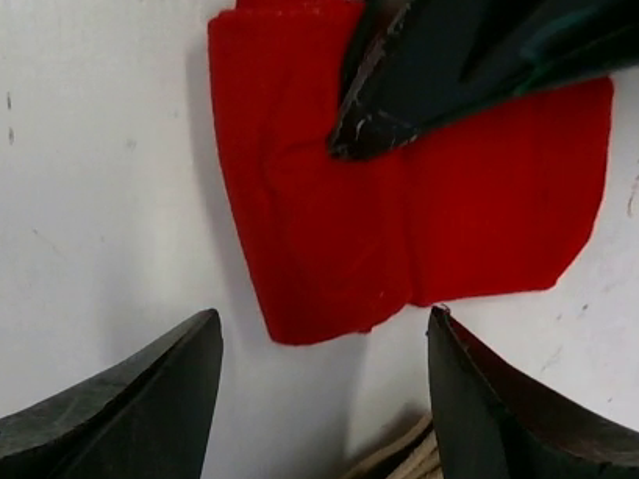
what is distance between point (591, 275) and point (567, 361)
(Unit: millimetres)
31

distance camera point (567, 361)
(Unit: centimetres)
20.7

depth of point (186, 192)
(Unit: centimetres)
16.3

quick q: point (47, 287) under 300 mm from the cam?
yes

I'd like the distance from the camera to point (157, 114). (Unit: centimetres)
15.6

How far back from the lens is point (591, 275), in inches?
7.9

